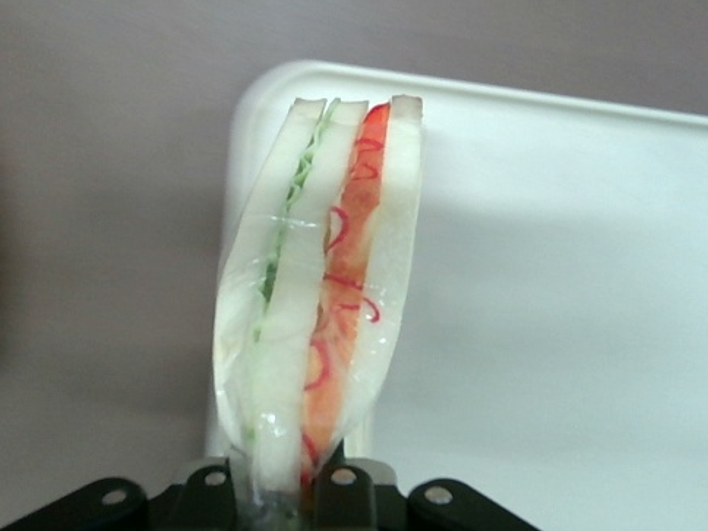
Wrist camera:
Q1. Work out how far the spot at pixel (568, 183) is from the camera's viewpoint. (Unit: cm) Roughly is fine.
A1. 26

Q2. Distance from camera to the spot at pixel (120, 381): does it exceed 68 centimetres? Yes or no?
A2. No.

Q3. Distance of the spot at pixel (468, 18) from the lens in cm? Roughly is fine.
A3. 24

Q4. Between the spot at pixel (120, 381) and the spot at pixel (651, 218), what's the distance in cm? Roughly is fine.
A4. 27

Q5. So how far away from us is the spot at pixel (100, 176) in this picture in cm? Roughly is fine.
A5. 26

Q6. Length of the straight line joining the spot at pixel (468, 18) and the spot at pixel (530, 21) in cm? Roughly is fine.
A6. 3

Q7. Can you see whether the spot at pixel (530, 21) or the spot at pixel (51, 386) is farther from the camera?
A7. spot at pixel (51, 386)

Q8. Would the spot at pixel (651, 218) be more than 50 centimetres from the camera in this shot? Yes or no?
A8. No.

